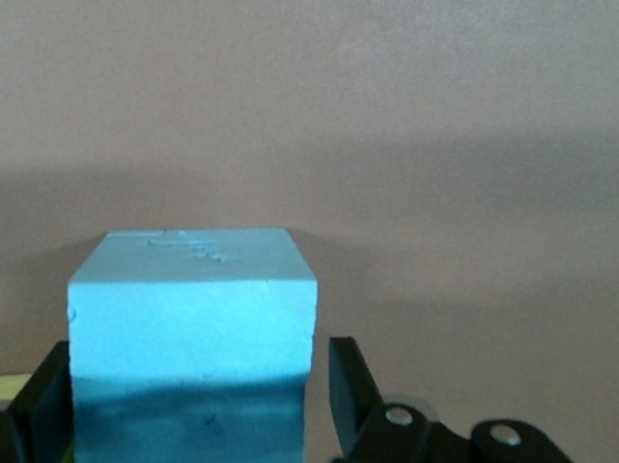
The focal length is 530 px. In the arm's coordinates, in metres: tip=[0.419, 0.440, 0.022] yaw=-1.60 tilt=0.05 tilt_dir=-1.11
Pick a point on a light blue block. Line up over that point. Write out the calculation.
Light blue block: pixel (191, 323)
Going straight down, the gripper lands at: (207, 355)
Error right in the picture: about -0.003 m
Error up in the picture: about 0.024 m
Picture right, in the arm's axes = (cos(yaw), sin(yaw)) = (cos(-1.60), sin(-1.60)) = (-0.029, -1.000)
Picture up, in the arm's axes = (-sin(yaw), cos(yaw)) = (1.000, -0.029)
Move = error right * picture right + error up * picture up = -0.003 * (-0.029, -1.000) + 0.024 * (1.000, -0.029) = (0.024, 0.002) m
New position = tip + move = (0.419, 0.440) + (0.024, 0.002) = (0.443, 0.442) m
Length of the move = sqrt(0.024^2 + 0.002^2) = 0.024 m
Lined up before moving (within 0.02 m)? 0.024 >= 0.02, so no
